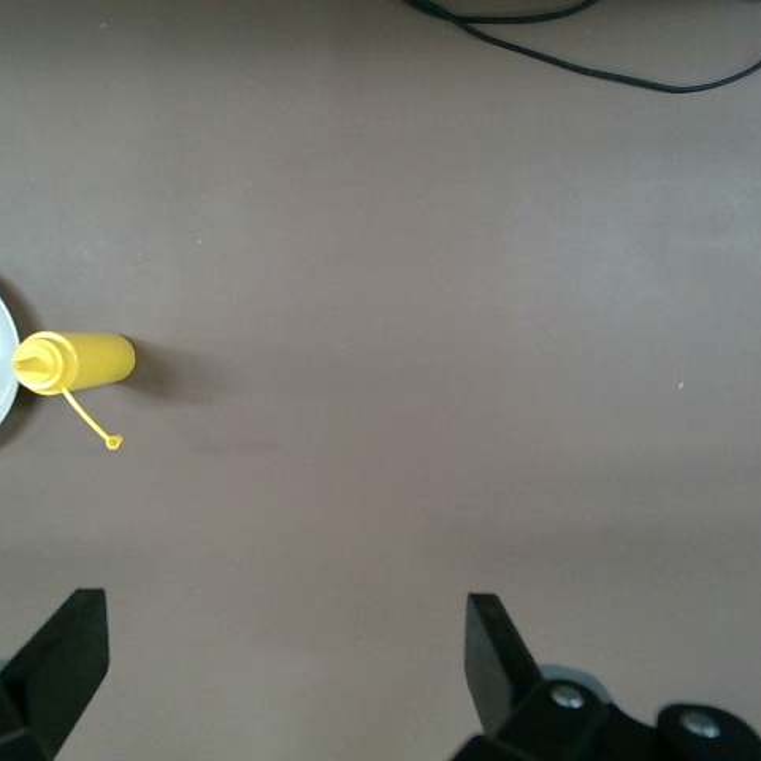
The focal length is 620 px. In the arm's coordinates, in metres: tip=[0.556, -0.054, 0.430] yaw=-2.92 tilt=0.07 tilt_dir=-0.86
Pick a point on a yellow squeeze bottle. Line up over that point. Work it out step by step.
Yellow squeeze bottle: at (51, 363)
Going straight down, the gripper lands at: (331, 419)
Offset right in the image ≈ -0.201 m
Offset up in the image ≈ 0.060 m
Image right, in the arm's axes = (cos(yaw), sin(yaw)) = (cos(-2.92), sin(-2.92)) = (-0.976, -0.220)
Image up, in the arm's axes = (-sin(yaw), cos(yaw)) = (0.220, -0.976)
Move = offset right × image right + offset up × image up = -0.201 × (-0.976, -0.220) + 0.060 × (0.220, -0.976) = (0.209, -0.014) m
Goal = tip + move = (0.556, -0.054) + (0.209, -0.014) = (0.765, -0.068) m
Length of the move = √(0.209² + (-0.014)²) = 0.209 m
Already lined up (within 0.02 m)? 0.209 ≥ 0.02, so no
